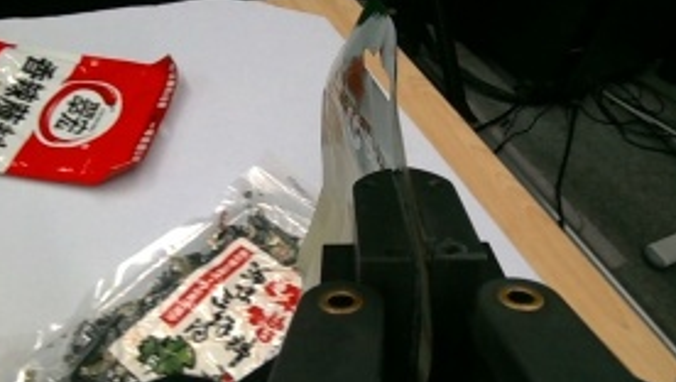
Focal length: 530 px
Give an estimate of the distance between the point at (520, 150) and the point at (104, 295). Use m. Straight line: 1.427 metres.
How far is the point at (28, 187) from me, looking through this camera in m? Close to 0.416 metres.
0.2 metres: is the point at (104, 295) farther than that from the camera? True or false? true
